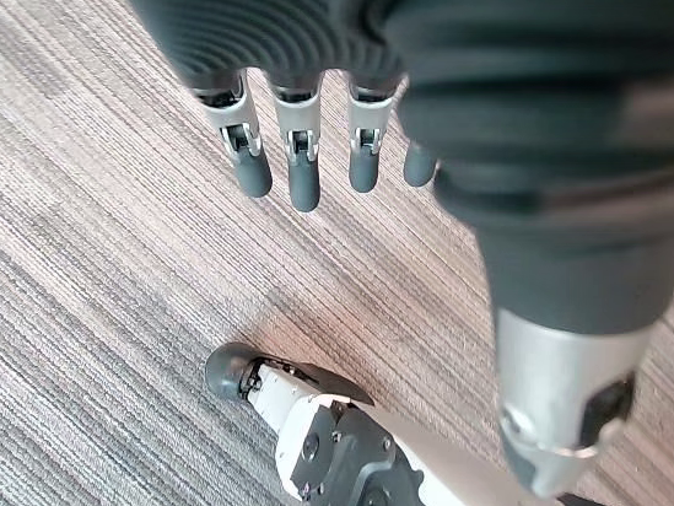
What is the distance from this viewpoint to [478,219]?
5.2 cm

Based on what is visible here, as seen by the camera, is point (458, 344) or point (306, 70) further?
point (458, 344)

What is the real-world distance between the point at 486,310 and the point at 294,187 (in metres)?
0.403

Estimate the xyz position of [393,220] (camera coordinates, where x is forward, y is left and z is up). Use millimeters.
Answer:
(489, -74, 43)

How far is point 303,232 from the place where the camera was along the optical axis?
0.460 meters

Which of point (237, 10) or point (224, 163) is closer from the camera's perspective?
point (237, 10)

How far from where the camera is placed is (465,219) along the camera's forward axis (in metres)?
0.055

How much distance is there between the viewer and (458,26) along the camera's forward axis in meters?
0.043

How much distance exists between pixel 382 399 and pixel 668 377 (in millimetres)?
427

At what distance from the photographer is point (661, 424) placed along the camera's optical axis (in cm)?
50.6

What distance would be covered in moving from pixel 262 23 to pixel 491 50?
0.141ft

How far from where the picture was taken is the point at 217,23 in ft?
0.220

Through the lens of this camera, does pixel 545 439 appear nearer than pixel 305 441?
Yes

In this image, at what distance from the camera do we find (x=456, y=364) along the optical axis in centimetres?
46.1

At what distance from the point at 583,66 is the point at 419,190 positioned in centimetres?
48.4

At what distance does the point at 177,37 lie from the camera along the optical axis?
0.071m

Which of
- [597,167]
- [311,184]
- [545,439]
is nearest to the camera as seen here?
[597,167]

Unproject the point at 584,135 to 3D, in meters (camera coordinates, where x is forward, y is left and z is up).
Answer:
(0.037, -0.024, 0.011)

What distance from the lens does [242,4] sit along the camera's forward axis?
0.200 ft

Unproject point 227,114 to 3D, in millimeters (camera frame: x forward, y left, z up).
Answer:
(125, 37, 47)

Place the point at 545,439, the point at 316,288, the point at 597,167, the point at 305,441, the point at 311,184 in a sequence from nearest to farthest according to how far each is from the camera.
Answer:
the point at 597,167 → the point at 545,439 → the point at 311,184 → the point at 305,441 → the point at 316,288

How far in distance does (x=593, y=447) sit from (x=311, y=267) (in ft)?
1.307

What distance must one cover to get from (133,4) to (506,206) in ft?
0.230
